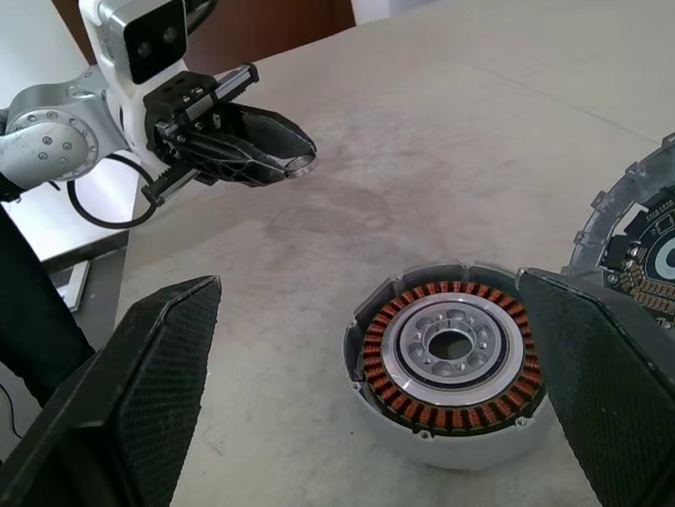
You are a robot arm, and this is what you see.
Find the distance between the surface at (241, 385) and the camera. In millimeters, please. Just the number. 240
Compute the depth of the surface at (27, 161) in camera coordinates. In millimeters, please. Just the number. 297
What distance separates the surface at (502, 492) from the camera in millimeters? Just the number. 170
